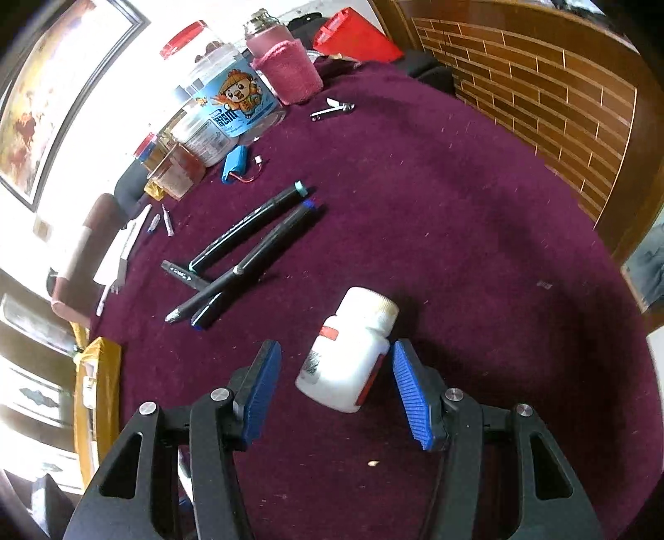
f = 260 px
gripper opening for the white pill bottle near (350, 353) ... 3.2 cm.
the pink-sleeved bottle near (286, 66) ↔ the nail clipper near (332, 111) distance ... 12.8 cm.
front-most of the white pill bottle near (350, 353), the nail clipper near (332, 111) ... The white pill bottle.
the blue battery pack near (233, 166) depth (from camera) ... 29.5 cm.
